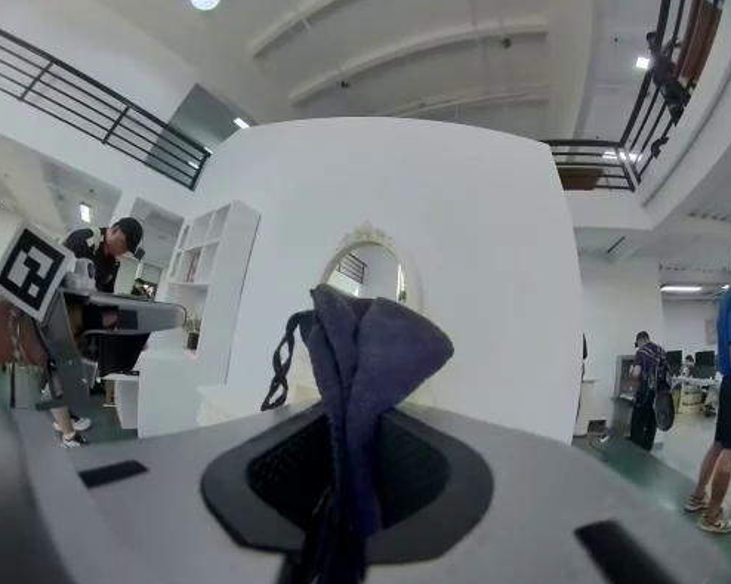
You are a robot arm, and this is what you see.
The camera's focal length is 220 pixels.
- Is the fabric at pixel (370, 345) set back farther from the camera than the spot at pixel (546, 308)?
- nope
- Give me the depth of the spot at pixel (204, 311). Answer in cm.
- 125.4 cm
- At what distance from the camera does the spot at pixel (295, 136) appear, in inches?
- 68.8 in
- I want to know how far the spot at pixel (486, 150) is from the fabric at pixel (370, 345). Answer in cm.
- 127.8 cm
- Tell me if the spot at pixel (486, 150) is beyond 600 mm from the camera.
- yep
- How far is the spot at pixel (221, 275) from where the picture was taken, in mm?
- 1358 mm
